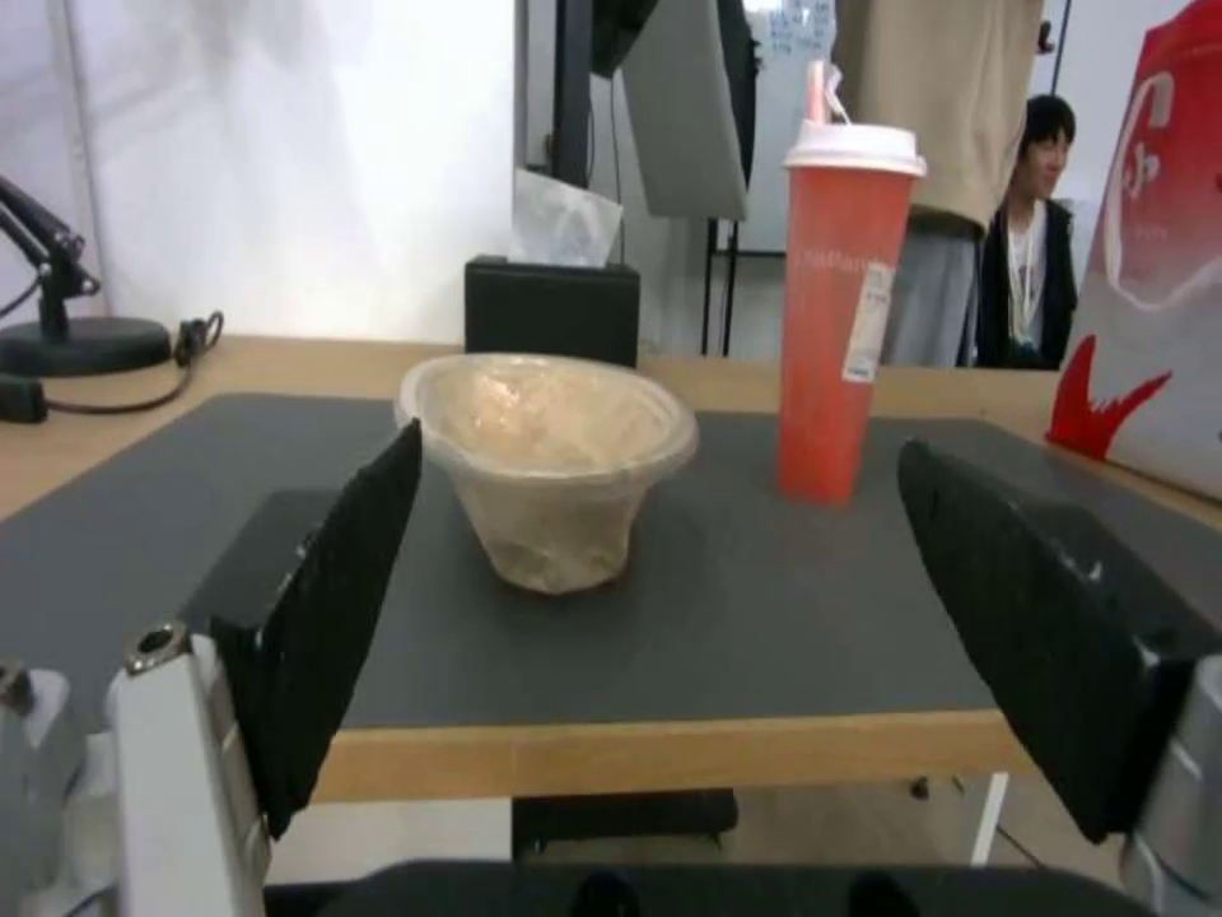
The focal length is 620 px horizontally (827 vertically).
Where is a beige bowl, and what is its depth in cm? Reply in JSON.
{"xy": [545, 441], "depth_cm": 39.7}
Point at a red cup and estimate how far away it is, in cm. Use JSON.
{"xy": [854, 173], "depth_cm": 37.8}
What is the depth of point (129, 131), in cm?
77.0
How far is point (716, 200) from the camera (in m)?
1.903
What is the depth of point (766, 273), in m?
2.948
